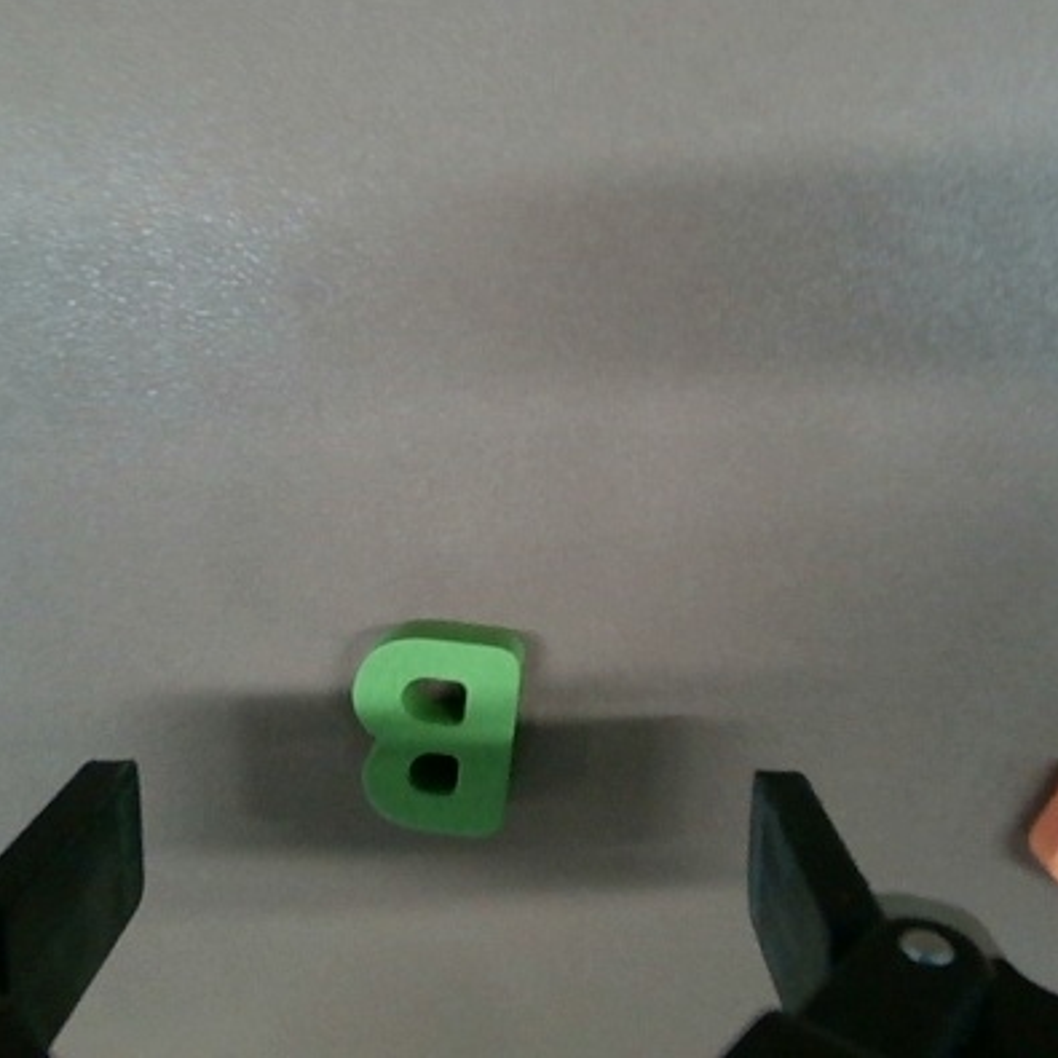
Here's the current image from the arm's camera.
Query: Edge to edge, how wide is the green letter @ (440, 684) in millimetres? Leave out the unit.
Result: 24
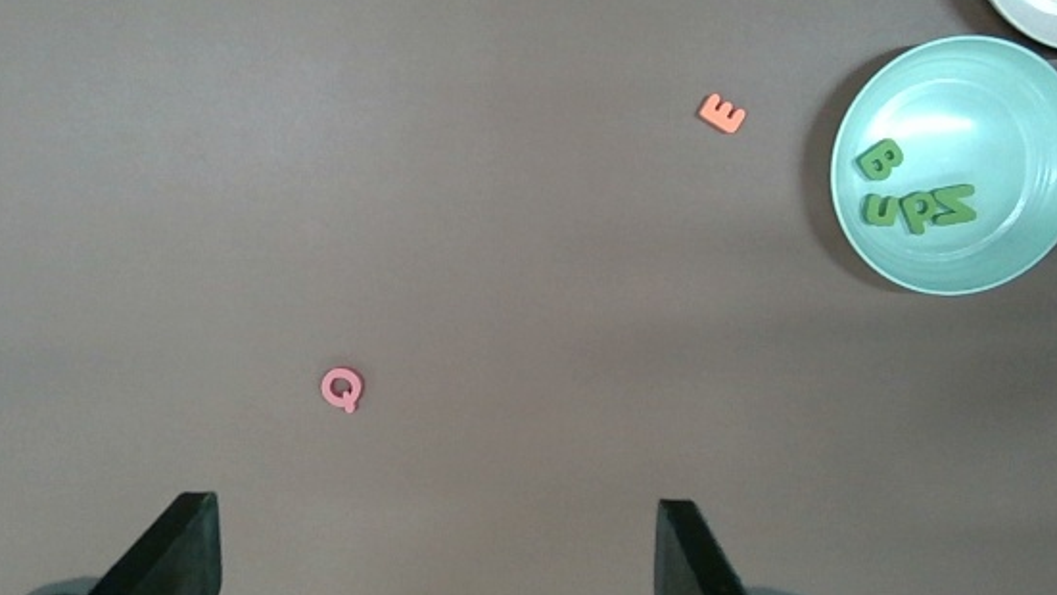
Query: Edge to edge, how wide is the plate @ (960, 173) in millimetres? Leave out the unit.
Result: 197
